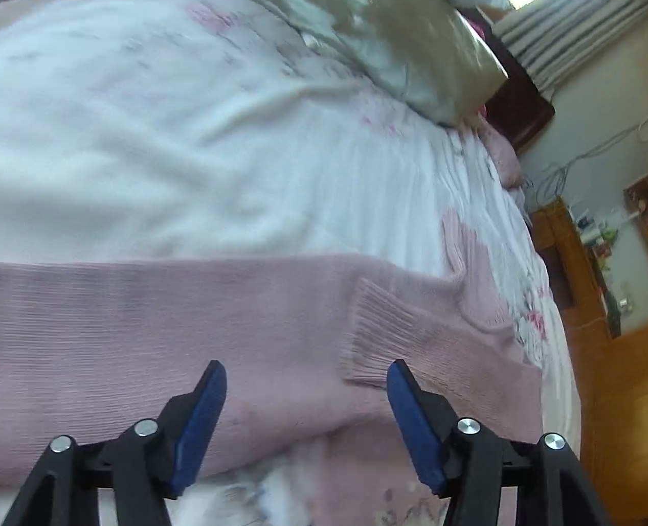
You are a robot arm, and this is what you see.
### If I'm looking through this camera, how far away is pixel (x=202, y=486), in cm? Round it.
14 cm

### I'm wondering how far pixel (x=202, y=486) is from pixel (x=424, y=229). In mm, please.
389 mm

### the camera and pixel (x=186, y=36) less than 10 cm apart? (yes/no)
No

